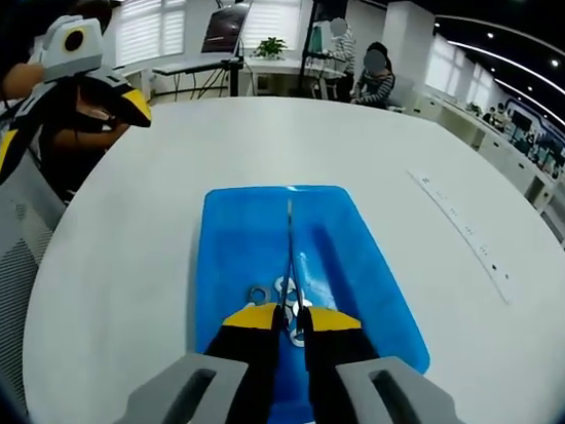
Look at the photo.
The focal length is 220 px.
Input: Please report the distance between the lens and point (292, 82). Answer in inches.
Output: About 91.3 in.
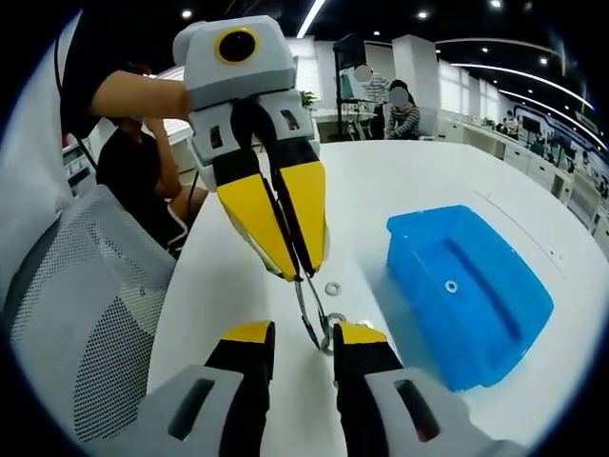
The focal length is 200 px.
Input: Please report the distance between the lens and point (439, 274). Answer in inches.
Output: About 6.9 in.
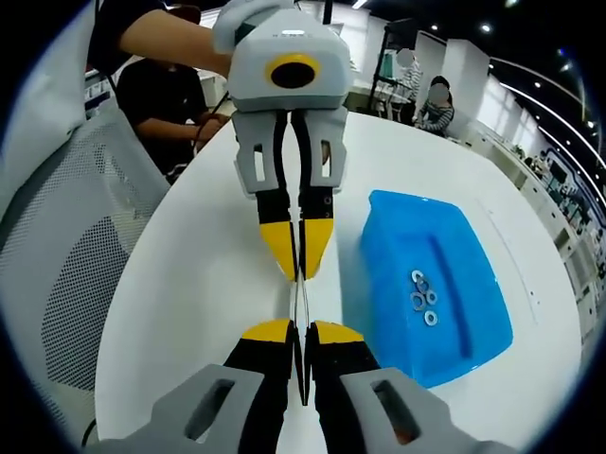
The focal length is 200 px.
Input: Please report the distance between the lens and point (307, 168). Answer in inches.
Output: About 5.3 in.
